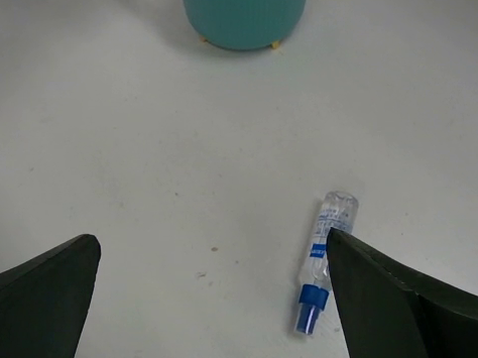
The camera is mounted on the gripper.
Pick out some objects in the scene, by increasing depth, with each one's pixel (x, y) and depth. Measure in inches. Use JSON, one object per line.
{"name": "blue round cap", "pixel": [313, 294], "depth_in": 13.1}
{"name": "blue white marker", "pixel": [338, 210], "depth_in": 14.1}

